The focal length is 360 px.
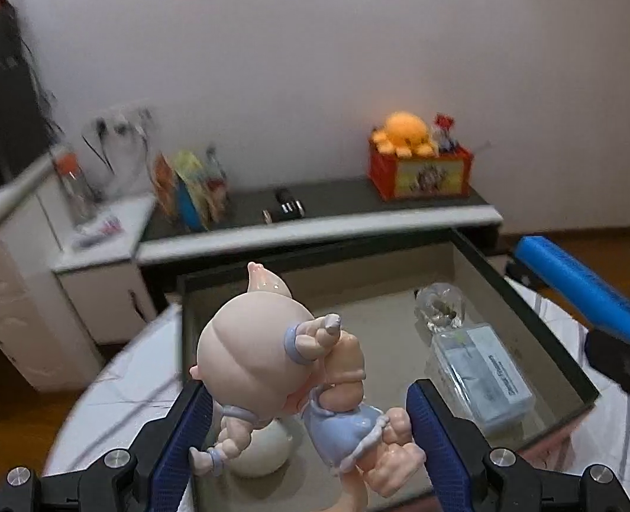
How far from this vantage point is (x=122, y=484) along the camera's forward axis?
0.06m

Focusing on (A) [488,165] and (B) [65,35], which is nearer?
(B) [65,35]

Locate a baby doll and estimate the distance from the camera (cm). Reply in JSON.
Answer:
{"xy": [291, 374], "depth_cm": 9.0}

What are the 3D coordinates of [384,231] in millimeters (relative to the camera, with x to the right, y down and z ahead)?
(203, -72, 1053)

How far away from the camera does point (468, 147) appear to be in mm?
1334

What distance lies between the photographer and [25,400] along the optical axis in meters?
0.98

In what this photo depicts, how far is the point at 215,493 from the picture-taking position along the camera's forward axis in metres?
0.19

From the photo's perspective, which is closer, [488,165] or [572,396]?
[572,396]

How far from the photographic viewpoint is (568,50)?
1095mm

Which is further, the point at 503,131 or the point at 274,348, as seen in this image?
the point at 503,131

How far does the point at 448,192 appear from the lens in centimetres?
119.7

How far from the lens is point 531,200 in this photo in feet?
5.00

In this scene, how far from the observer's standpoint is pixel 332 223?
107.2 centimetres

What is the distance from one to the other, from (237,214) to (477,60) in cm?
104.7

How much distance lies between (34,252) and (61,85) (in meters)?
0.60

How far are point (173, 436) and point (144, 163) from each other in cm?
128.4

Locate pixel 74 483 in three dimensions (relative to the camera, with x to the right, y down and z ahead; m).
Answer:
(-0.057, 0.052, 0.059)

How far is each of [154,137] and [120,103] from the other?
180 mm
